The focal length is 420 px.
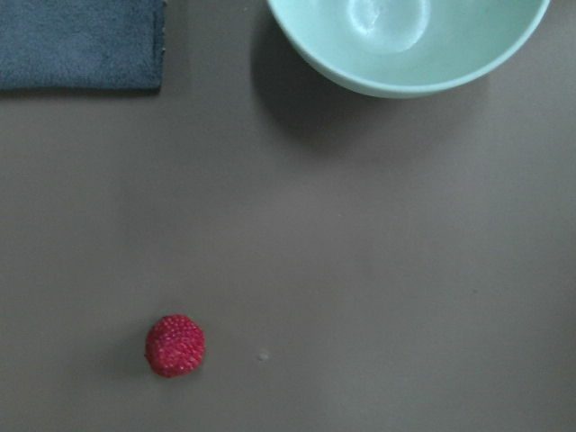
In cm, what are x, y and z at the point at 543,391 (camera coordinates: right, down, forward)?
(14.3, 9.9, 23.3)

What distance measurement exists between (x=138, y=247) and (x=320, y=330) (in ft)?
0.377

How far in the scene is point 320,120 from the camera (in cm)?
24.0

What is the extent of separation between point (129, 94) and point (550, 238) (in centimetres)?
25.6

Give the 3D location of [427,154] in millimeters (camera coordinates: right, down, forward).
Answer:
(80, -35, 239)

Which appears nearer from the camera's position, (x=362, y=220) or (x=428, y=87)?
(x=428, y=87)

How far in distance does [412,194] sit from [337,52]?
0.089 m

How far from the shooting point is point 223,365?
236mm

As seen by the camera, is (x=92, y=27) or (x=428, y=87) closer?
(x=428, y=87)

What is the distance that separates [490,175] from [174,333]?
0.194 meters

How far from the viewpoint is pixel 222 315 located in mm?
237

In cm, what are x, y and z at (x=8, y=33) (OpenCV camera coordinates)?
(-15.7, -10.2, 23.2)

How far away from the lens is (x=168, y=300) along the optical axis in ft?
0.781

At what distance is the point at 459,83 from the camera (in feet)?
0.594

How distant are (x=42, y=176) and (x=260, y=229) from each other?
0.131 metres

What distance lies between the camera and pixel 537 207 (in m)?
0.237

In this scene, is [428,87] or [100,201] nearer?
[428,87]

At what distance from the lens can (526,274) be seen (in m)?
0.236

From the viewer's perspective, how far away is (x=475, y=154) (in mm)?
238

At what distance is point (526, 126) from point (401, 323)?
133 mm

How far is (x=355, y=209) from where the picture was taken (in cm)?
23.8
